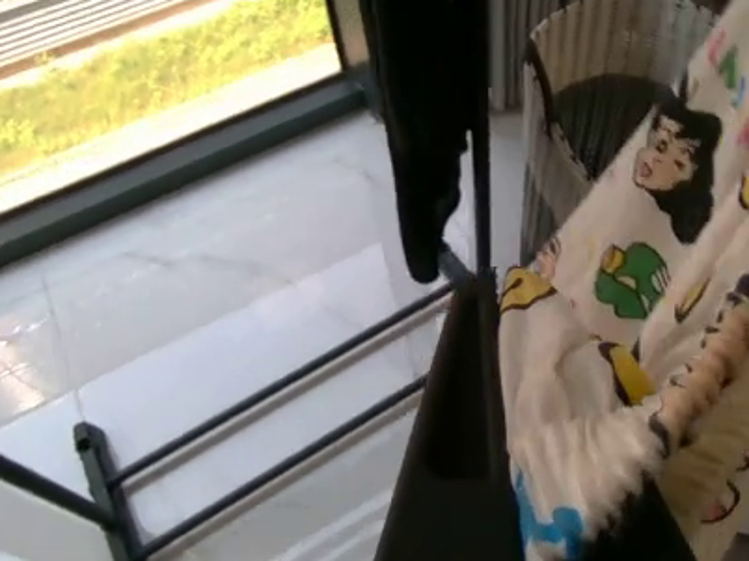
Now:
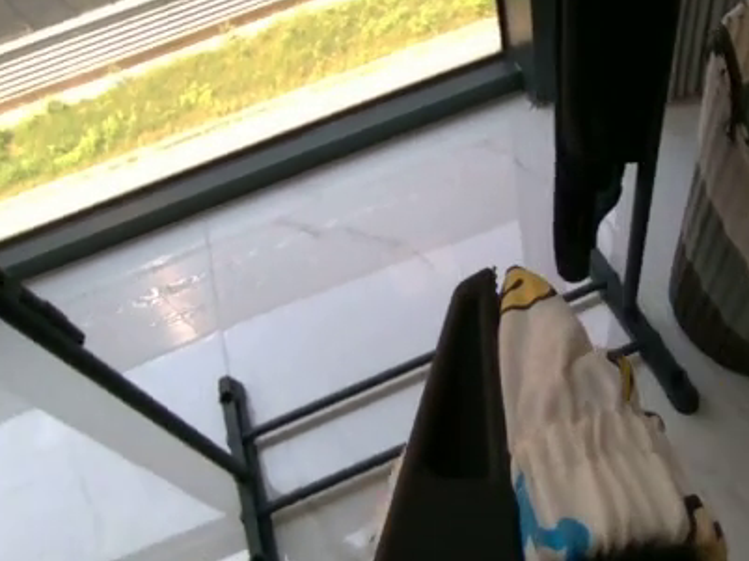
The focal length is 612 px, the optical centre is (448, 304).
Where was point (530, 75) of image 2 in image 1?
[371, 93]
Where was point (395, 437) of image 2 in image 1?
[273, 457]
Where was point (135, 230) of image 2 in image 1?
out of view
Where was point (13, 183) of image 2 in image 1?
out of view
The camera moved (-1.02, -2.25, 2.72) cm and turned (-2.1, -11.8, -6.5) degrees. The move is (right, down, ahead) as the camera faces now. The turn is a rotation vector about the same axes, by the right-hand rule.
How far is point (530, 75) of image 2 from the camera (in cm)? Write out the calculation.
Same point in image 1: (371, 93)
Lens distortion: small
With the camera's turn undone = (371, 93) rotated by (2.1, 11.8, 6.5) degrees = (523, 67)
Parallax in y = 67 - 75 = -8 px, too small to triangulate
Depth: about 110.3 cm
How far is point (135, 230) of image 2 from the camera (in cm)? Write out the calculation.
Same point in image 1: out of view, so can't triangulate
Depth: about 112.5 cm
